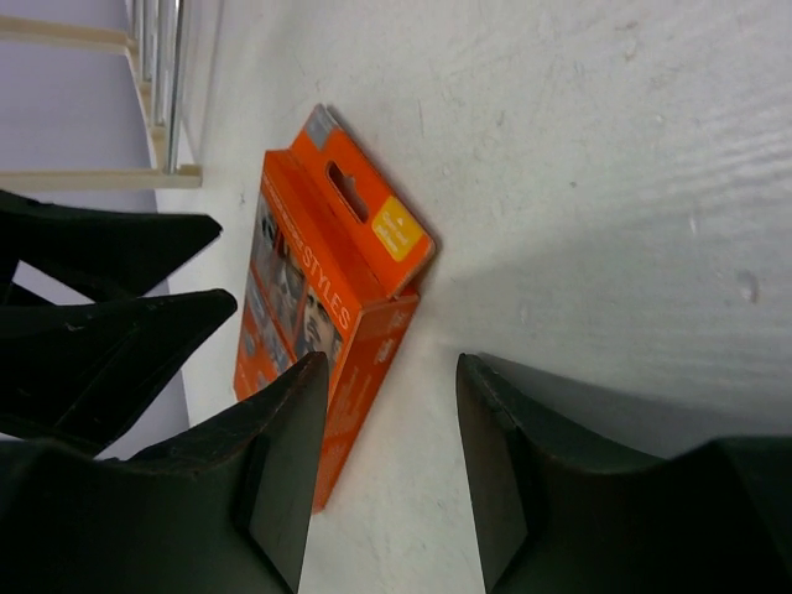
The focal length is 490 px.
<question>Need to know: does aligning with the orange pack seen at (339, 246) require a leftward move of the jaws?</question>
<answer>Yes</answer>
